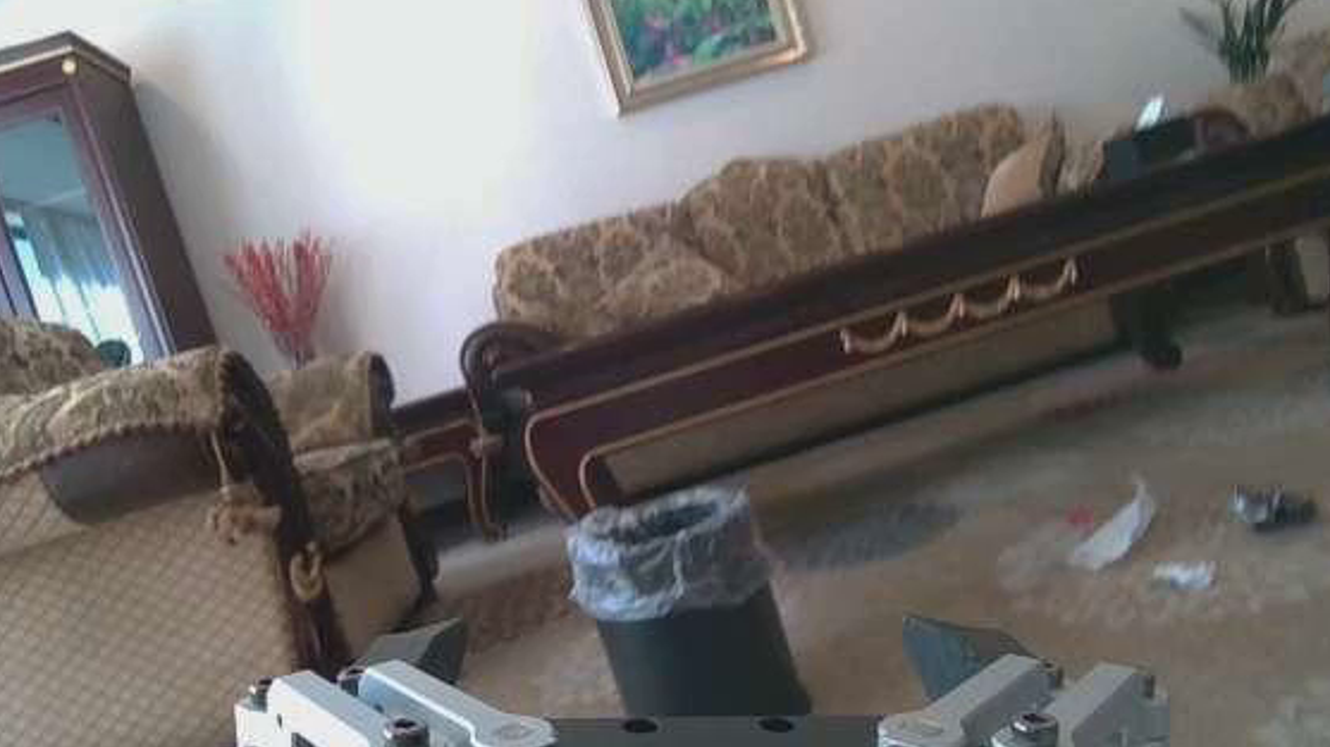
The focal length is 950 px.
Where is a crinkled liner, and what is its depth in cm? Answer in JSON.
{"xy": [674, 552], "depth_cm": 103.1}
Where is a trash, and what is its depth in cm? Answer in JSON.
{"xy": [1125, 528], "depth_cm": 133.7}
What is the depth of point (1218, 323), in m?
2.911
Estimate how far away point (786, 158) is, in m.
3.784
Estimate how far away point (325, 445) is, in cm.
221.4
